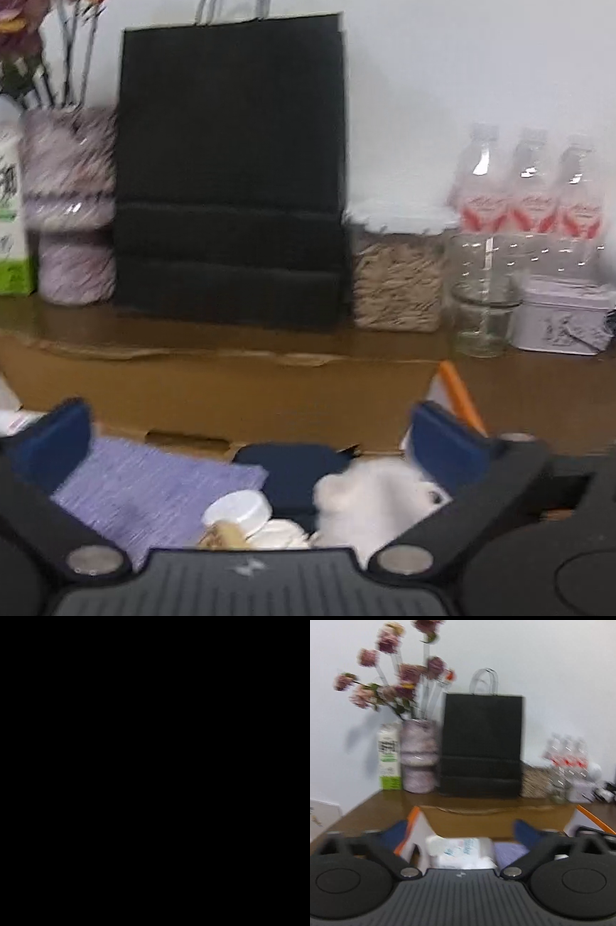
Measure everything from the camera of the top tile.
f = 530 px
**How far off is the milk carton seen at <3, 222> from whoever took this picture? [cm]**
around 63.3 cm

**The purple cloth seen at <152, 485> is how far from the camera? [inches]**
around 9.3 in

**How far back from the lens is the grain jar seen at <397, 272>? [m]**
around 0.525 m

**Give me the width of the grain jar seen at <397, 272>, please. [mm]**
around 94 mm

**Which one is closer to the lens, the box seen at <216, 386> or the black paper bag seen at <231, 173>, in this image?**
the box

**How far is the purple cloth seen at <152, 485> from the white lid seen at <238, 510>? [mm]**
around 48 mm

